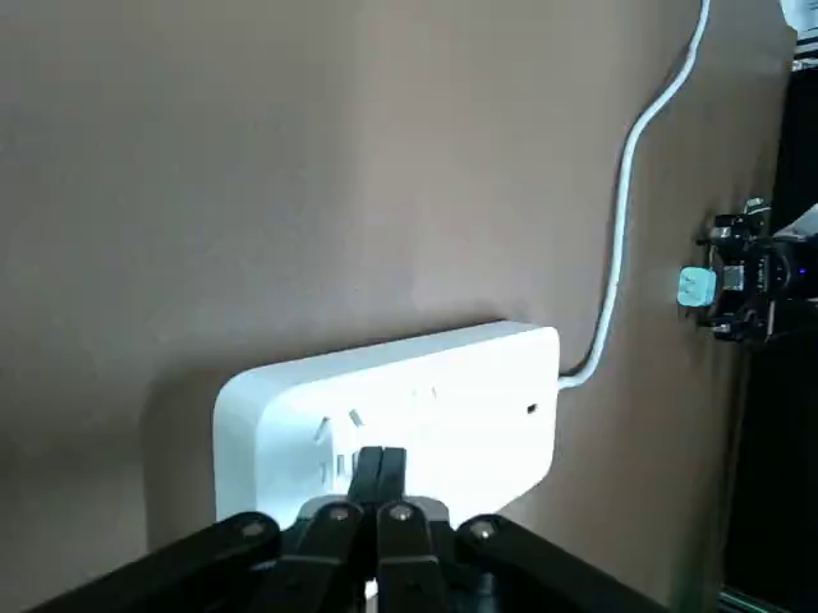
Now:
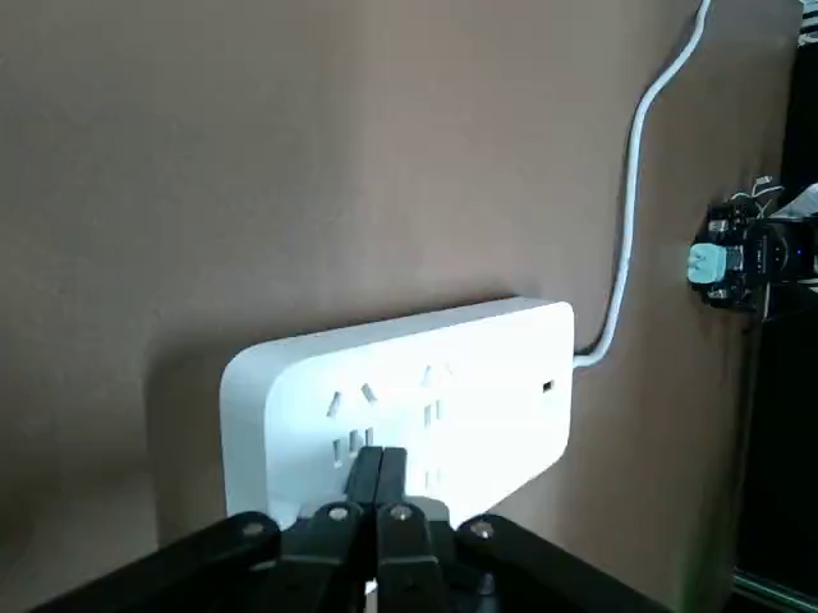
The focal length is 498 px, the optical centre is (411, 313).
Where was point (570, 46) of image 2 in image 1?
[564, 78]
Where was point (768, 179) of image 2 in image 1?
[759, 201]
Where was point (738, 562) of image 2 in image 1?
[725, 579]
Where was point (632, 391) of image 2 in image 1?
[618, 410]
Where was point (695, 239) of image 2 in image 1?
[686, 263]
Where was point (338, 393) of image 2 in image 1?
[326, 418]
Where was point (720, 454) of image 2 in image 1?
[707, 471]
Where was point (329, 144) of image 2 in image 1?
[325, 177]
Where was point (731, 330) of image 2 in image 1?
[721, 351]
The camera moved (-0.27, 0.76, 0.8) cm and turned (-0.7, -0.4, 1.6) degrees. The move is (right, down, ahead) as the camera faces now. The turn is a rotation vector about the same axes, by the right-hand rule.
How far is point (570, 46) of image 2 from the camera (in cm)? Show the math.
In image 1: (564, 78)
Lens distortion: small
Without the rotation = (564, 78) rotated by (0.7, 0.4, -1.6) degrees = (562, 66)
Parallax in y = 66 - 46 = 20 px
Pixels from centre = 66 - 313 = -247 px
Depth = (focal length * move down - pixels from centre * move ahead) / parallax = (498 * 0.76 - (-247) * 0.8) / 20 = (378.48 - (-197.6)) / 20 = 576.08 / 20 = 28.8 cm
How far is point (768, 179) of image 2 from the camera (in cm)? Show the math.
In image 1: (759, 201)
Lens distortion: small
Without the rotation = (759, 201) rotated by (0.7, 0.4, -1.6) degrees = (762, 184)
Parallax in x = 762 - 768 = -6 px, too small to triangulate
Depth by eye: about 85.1 cm
